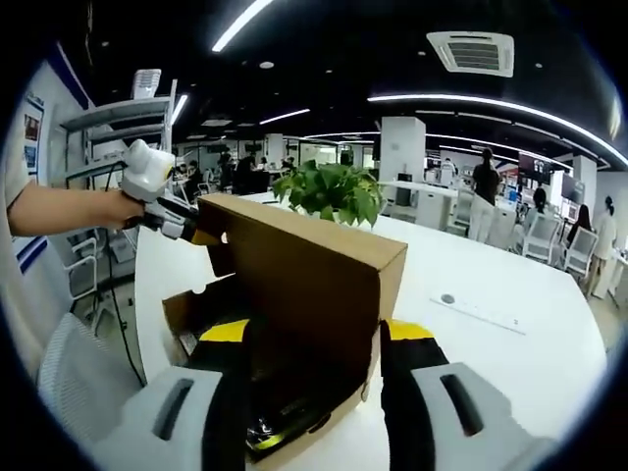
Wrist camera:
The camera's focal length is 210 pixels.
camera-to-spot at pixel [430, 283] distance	49 cm.
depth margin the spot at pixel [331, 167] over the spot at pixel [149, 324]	30 cm.
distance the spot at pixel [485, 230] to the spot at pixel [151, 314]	301 cm.
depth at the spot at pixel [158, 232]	83 cm.
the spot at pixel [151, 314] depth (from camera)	33 cm.
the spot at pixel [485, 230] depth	197 cm.
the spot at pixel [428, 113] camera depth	407 cm.
